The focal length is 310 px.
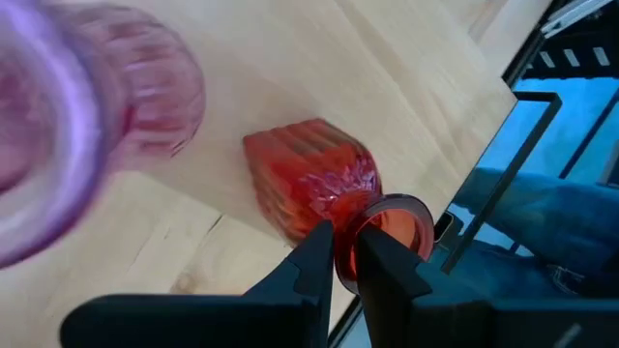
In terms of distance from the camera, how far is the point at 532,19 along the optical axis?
0.433 meters

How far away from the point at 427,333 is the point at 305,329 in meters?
0.026

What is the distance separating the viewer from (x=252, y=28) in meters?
0.170

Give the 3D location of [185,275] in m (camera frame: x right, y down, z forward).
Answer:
(-0.140, 0.110, 0.344)

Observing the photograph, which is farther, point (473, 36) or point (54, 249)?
point (473, 36)

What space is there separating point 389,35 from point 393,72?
0.91 inches

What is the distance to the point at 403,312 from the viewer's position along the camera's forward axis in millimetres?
61

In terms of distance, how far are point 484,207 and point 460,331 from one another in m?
0.220

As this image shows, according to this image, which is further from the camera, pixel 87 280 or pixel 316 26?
pixel 87 280

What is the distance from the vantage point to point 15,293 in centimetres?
28.8

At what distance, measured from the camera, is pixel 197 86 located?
6.36 inches

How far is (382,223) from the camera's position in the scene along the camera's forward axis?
4.09 inches

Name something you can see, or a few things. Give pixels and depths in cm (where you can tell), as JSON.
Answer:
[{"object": "pink vase", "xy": [92, 107]}, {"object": "deep red vase", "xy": [314, 179], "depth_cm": 12.2}]

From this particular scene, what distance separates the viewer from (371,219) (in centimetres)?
10.1

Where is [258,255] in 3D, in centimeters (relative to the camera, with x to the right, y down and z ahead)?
(-6.4, 9.4, 37.2)

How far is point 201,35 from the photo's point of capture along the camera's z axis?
161mm

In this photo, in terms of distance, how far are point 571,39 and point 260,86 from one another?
0.628 meters

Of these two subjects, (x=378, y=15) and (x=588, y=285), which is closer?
(x=378, y=15)
